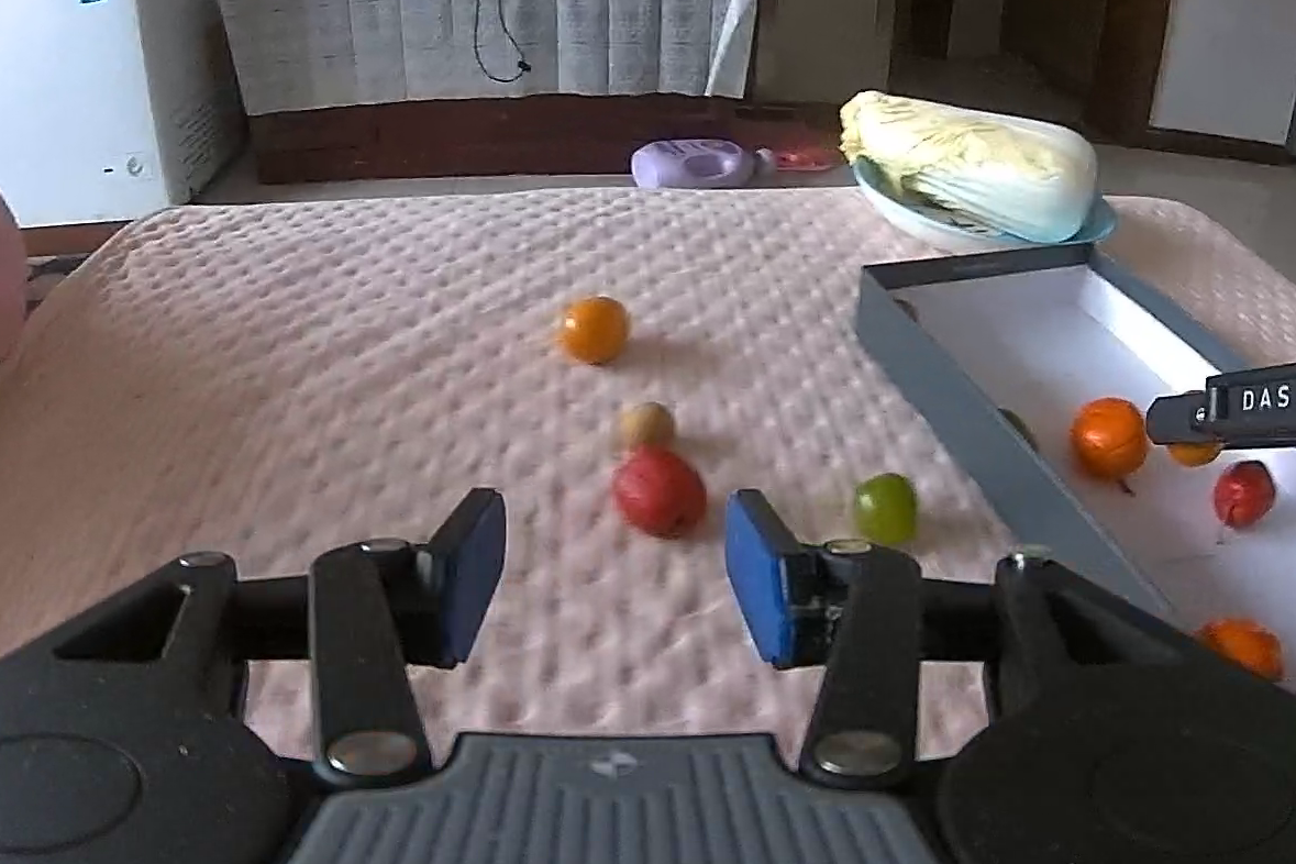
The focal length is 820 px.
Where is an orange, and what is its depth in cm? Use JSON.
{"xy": [595, 330], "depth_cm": 40.5}
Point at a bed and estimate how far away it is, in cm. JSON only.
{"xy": [356, 332], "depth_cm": 43.4}
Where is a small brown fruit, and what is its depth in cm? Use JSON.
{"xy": [648, 423], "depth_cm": 34.7}
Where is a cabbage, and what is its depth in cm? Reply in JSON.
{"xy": [972, 167], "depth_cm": 52.9}
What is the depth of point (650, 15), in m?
1.705
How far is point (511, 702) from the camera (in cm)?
24.3
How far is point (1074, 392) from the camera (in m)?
0.384
